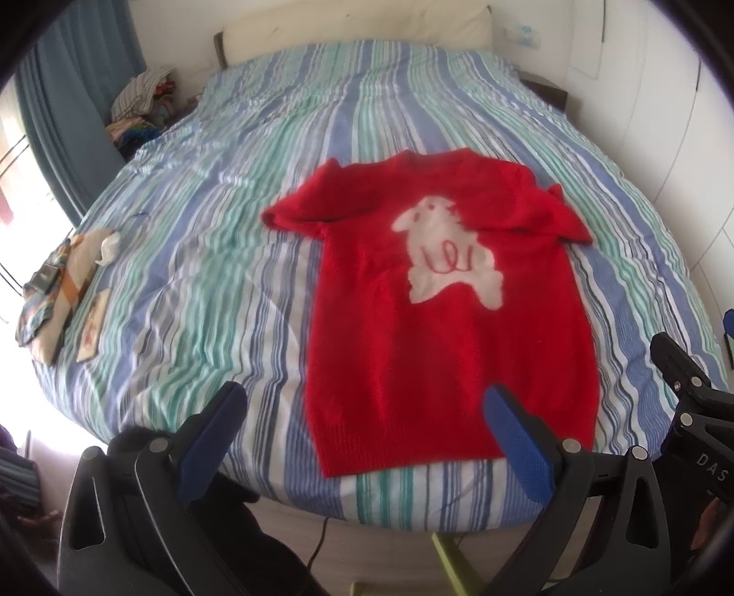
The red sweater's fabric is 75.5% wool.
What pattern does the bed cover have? The bed cover has stripes in blue, green, white and grey.
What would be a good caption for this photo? A red sweater with a white animal design lies spread out on a striped bed, with gripper jaws in the foreground.
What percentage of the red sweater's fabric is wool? 75.5%
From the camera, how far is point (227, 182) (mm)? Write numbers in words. Five hundred thirteen millimetres.
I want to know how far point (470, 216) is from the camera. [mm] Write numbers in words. Three hundred sixty-five millimetres.
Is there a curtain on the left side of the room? Yes, a blue curtain hangs on the left side.
